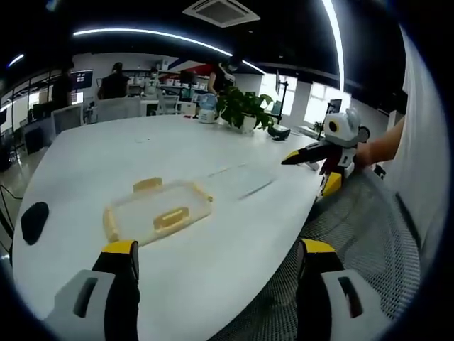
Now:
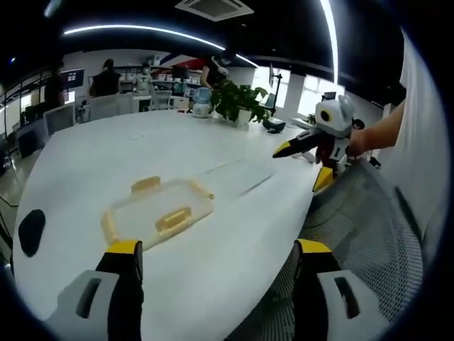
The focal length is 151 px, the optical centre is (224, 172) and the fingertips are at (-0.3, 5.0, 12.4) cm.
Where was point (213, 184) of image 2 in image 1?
[214, 187]
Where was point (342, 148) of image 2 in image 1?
[349, 157]
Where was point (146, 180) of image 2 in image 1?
[148, 181]
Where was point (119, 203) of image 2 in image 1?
[121, 201]
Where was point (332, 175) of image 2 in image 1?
[340, 179]
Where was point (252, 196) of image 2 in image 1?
[253, 200]
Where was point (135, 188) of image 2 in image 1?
[136, 187]
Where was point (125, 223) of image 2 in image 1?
[126, 219]
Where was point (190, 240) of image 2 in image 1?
[187, 240]
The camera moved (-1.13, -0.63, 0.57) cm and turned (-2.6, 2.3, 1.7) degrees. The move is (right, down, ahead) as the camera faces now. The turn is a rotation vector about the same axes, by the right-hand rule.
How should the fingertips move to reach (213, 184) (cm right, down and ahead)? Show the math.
Same point in image 1: (214, 187)
Lens distortion: small
With the camera's turn undone = (214, 187) rotated by (2.6, -2.3, -1.7) degrees = (208, 181)
Disparity in x = 208 - 213 = -5 px, too small to triangulate
Depth by eye ≈ 32.7 cm
Right of the camera = (x - centre x) · depth / focal length = (213 - 224) · 32.7 / 151 = -2.4 cm
Down from the camera = (y - centre y) · depth / focal length = (184 - 172) · 32.7 / 151 = 2.6 cm
Offset = (right, down, depth) - fingertips = (-2.4, 2.6, 32.7) - (-0.3, 5.0, 12.4) = (-2.1, -2.4, 20.3) cm
Would closing now pinch that exact spot? no
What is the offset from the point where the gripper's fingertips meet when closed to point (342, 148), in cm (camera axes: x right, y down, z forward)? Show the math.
Same point in image 1: (349, 157)
Lens distortion: too large to triangulate
Depth by eye ≈ 22.3 cm
Right of the camera ≈ 22.9 cm
Down from the camera ≈ -4.5 cm
Offset = (right, down, depth) - fingertips = (22.9, -4.5, 22.3) - (-0.3, 5.0, 12.4) = (23.2, -9.5, 9.9) cm
Would closing now pinch that exact spot? no
